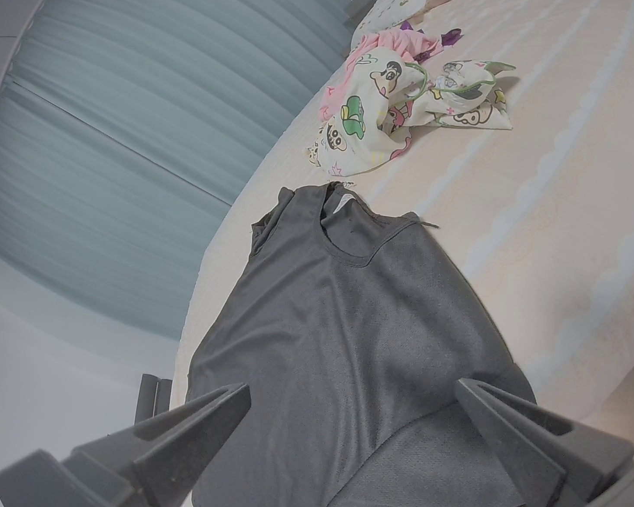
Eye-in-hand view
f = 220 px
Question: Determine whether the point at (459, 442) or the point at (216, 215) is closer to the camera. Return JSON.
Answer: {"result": "point at (459, 442)"}

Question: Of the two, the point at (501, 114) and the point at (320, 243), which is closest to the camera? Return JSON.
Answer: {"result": "point at (501, 114)"}

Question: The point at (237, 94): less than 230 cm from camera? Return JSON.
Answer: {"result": true}

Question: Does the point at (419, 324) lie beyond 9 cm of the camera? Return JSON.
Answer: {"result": true}

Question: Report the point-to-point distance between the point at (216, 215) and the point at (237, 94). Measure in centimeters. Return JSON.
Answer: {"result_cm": 86.4}

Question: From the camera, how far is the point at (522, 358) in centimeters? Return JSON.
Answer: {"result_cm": 7.9}

